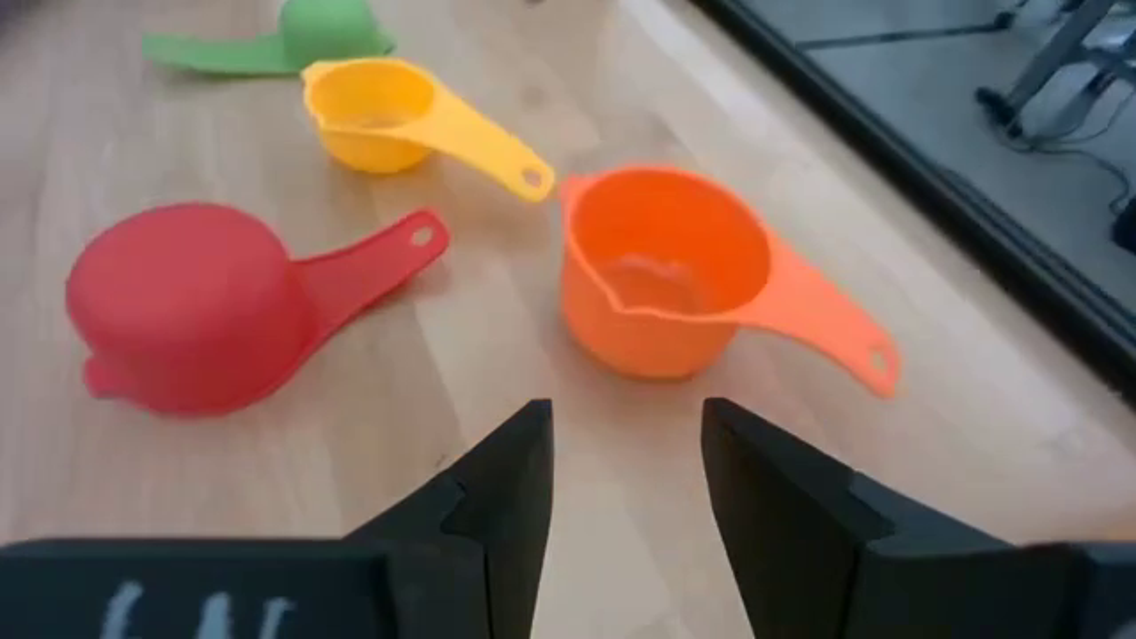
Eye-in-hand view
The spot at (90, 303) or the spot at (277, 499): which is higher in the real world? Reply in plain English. Of the spot at (90, 303) and the spot at (277, 499), the spot at (90, 303) is higher.
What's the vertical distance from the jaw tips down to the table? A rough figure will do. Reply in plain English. To bring its tips level with the table, the hand must descend 107 mm.
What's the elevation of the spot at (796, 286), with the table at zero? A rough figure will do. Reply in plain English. Relative to the table, the height of the spot at (796, 286) is 50 mm.
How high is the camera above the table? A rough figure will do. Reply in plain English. The camera is 203 mm above the table.
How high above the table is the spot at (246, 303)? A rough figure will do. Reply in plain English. The spot at (246, 303) is 37 mm above the table.
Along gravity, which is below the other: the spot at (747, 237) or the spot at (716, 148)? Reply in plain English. Of the spot at (747, 237) and the spot at (716, 148), the spot at (716, 148) is lower.
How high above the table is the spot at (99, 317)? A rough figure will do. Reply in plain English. Measured up from the table, the spot at (99, 317) is at 40 mm.
